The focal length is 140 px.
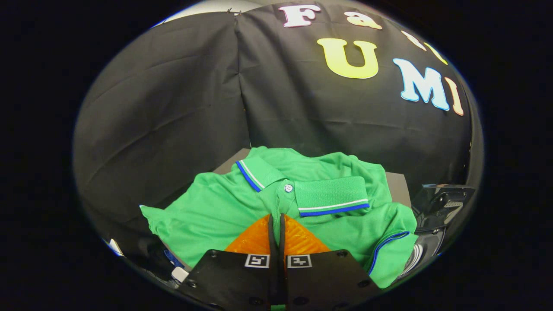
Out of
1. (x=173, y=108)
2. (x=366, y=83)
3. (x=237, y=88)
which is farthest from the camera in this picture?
(x=237, y=88)

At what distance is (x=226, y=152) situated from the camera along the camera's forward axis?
74.0cm

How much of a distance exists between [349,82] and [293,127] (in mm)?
439

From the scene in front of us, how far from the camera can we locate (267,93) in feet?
2.288

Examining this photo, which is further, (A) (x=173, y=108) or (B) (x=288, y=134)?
(B) (x=288, y=134)

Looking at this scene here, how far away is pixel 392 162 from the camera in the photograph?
63.5 cm

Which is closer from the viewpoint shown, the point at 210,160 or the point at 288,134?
the point at 210,160

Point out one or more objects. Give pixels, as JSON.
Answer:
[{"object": "collar", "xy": [330, 197]}, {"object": "green polo shirt", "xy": [224, 211]}, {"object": "grey counter", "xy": [396, 186]}, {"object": "washing machine", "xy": [436, 216]}]

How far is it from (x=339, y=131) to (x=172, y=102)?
856 millimetres

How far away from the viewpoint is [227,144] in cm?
73.2

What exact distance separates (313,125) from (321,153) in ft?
0.638

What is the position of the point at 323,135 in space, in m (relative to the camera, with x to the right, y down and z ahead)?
(0.241, -0.168, 0.766)

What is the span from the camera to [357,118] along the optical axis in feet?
2.075

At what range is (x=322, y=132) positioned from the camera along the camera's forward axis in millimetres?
759

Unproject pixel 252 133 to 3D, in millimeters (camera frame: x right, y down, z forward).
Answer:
(-174, -200, 843)

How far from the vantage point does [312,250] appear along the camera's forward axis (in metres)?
0.076

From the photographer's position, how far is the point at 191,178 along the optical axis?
0.613 metres

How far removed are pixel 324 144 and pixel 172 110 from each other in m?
0.825
